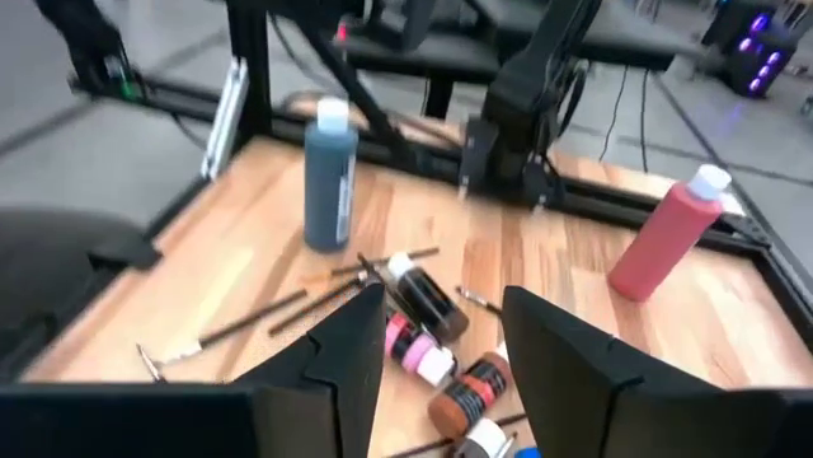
which one's farther from the fingertips, the round white cap at pixel 709,182 or the white-capped blue bottle at pixel 332,135?
[A] the white-capped blue bottle
[B] the round white cap
Answer:
B
Quick check: is the pink bottle at pixel 687,211 on the right side of the gripper?
[A] Yes
[B] No
Answer:
A
Using the pink bottle at pixel 687,211 as the anchor, which vertical direction in the image is the white-capped blue bottle at pixel 332,135? Choose up or down.
[A] up
[B] down
Answer:
A
Does a forward move of 20 cm leave the gripper's fingertips short of the pink bottle at pixel 687,211?
[A] No
[B] Yes
Answer:
B
